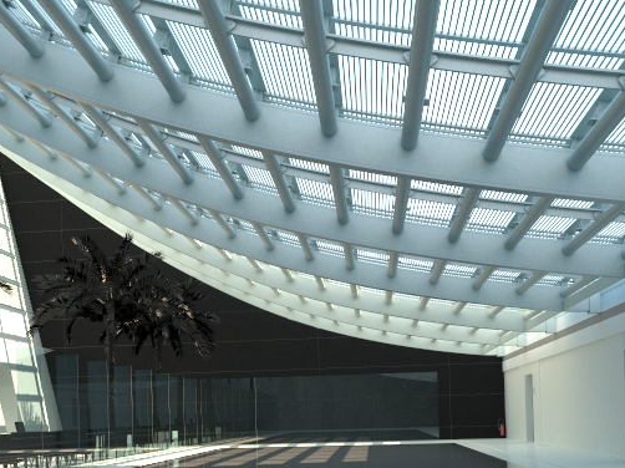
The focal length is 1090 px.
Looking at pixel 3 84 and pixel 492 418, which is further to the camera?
pixel 492 418

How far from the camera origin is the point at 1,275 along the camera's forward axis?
4190cm

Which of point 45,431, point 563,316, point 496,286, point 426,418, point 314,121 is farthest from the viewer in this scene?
point 426,418

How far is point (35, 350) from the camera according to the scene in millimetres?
21537

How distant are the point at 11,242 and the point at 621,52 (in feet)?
123

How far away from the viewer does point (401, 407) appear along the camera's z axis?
42016 millimetres

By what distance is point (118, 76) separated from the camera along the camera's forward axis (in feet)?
45.0

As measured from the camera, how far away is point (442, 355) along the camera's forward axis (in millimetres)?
43586

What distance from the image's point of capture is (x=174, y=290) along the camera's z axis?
32.9 metres

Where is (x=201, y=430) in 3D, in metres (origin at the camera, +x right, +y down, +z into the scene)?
(-4.36, 7.69, 42.08)

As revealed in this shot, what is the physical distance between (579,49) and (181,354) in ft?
111

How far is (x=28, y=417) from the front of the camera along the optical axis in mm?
20731

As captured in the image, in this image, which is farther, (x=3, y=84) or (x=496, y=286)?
(x=496, y=286)

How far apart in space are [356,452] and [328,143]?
66.1 ft

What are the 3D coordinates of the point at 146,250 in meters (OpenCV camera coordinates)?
(-6.79, 0.68, 44.42)

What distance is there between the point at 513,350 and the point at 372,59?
1212 inches

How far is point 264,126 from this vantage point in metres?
13.5

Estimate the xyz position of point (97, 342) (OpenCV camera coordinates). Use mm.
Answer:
(-8901, 4468, 44428)

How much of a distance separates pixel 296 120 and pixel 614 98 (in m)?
4.05

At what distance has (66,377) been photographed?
23.7 m

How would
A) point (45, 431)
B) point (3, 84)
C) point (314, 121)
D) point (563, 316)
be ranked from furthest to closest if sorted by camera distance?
1. point (563, 316)
2. point (45, 431)
3. point (3, 84)
4. point (314, 121)

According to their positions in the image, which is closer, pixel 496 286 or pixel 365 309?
pixel 496 286

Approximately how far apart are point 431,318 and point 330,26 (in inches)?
827
